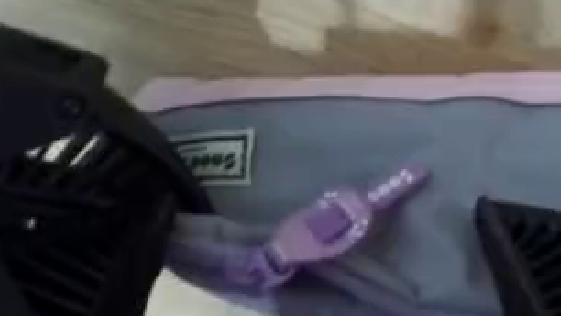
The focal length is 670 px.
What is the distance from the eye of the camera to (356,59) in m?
0.27

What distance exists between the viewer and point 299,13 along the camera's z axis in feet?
0.88

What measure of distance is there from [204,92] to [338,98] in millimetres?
59

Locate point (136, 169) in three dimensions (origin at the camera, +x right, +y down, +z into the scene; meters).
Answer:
(-0.044, 0.004, 0.208)

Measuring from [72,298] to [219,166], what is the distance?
106 mm

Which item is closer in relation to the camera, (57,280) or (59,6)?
(57,280)

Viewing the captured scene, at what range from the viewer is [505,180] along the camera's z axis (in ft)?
0.68

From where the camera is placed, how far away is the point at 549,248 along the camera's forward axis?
0.15m

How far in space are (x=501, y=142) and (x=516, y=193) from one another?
17 millimetres

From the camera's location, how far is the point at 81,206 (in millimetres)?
201

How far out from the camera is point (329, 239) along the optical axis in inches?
7.71

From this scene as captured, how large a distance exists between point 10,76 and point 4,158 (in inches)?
0.91

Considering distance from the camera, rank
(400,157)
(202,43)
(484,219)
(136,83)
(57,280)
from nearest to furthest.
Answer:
(57,280) < (484,219) < (400,157) < (202,43) < (136,83)

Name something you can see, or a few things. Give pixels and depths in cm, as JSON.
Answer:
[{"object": "bag", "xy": [457, 171], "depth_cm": 21.2}]

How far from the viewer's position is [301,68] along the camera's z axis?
278mm

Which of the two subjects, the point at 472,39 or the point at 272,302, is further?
the point at 472,39

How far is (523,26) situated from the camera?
0.24m

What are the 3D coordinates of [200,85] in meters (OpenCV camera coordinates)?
(-0.033, -0.030, 0.278)
